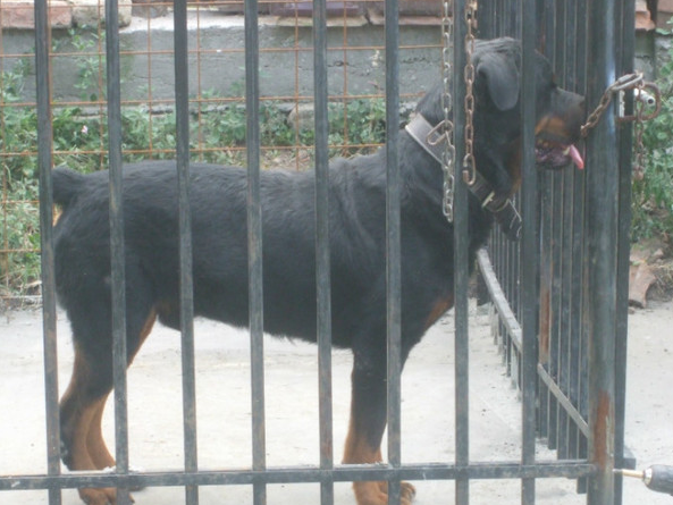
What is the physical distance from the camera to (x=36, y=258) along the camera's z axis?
6.87m

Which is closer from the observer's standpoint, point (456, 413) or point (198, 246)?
point (456, 413)

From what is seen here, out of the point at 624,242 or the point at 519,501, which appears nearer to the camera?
the point at 624,242

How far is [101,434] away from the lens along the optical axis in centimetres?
437

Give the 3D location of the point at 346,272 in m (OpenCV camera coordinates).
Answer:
(0.04, 0.07, 4.16)

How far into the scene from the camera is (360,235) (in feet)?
13.6

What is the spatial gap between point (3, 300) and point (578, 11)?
4.06 meters

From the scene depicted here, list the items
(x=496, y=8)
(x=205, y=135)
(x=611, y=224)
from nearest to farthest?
(x=611, y=224)
(x=496, y=8)
(x=205, y=135)

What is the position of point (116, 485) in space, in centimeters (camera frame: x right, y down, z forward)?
(-63, 66, 336)

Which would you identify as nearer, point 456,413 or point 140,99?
point 456,413

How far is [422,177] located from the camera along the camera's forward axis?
13.5 ft

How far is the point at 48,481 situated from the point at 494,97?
184cm

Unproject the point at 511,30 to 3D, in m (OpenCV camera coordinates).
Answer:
(0.77, -0.98, 5.19)

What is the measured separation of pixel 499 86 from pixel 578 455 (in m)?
1.26

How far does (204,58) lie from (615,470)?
17.6 ft

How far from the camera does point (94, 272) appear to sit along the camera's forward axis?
13.3 feet

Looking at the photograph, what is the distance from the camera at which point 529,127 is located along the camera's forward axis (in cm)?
334

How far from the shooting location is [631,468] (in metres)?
3.78

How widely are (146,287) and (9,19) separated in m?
4.52

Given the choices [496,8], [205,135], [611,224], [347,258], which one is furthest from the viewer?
[205,135]

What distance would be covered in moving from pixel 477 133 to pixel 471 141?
0.81 meters

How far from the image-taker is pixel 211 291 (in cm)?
425

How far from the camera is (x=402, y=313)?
4.04m
